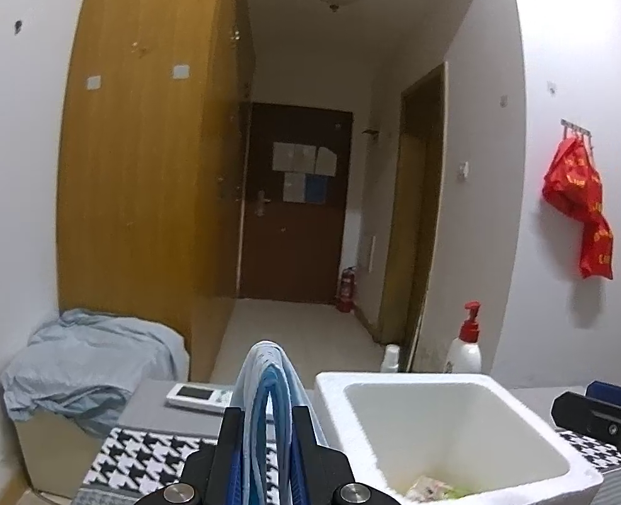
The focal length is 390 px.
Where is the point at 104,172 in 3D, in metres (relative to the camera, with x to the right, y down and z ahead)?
(-0.780, -0.338, 1.334)

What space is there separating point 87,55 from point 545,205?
1.963 meters

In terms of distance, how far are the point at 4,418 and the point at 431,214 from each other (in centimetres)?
245.0

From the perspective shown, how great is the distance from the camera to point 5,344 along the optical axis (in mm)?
964

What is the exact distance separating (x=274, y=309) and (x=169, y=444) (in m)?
3.348

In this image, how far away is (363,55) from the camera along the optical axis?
3.502 m

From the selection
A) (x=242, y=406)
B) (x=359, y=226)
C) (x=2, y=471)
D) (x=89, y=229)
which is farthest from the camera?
(x=359, y=226)

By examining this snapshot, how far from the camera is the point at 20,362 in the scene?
965mm

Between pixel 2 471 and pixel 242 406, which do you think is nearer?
pixel 242 406

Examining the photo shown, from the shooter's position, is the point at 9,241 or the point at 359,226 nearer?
the point at 9,241

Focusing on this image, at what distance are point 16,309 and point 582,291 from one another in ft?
7.681

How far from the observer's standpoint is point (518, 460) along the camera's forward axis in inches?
9.59

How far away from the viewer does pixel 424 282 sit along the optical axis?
2357mm

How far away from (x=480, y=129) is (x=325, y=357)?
1813 mm

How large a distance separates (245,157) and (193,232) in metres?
2.548

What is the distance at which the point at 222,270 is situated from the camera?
2454 mm

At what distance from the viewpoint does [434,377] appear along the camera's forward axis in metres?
0.323

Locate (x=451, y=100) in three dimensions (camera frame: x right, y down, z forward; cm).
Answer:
(84.2, -92.0, 208.2)

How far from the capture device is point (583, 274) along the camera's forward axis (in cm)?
142.6

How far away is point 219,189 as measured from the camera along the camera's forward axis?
2095 millimetres

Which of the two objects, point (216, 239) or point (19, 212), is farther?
point (216, 239)

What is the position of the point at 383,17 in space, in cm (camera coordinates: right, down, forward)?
(61.1, -184.3, 259.7)

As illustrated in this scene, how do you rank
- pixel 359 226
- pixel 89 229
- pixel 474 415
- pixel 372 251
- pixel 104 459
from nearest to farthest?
pixel 474 415, pixel 104 459, pixel 89 229, pixel 372 251, pixel 359 226
